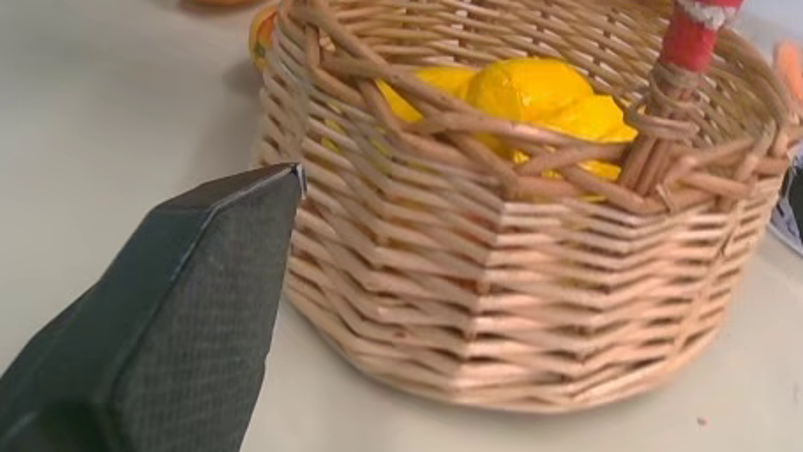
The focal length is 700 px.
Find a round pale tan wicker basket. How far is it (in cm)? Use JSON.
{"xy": [475, 279], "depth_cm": 19.9}
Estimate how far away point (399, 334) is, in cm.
21.4
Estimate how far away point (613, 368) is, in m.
0.23
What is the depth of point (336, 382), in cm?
22.7
